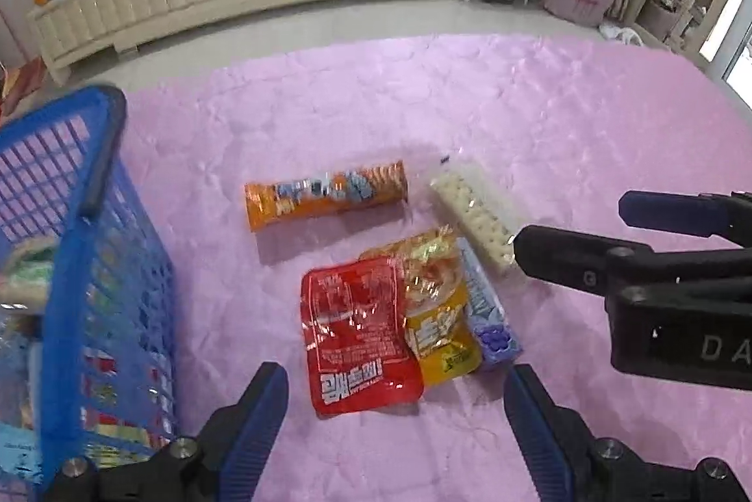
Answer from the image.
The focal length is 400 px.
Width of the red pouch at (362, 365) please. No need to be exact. Approximately 5 cm.
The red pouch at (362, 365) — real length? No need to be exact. 8 cm, roughly.
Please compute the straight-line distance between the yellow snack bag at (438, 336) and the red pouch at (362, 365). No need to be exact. Estimated: 4 cm.
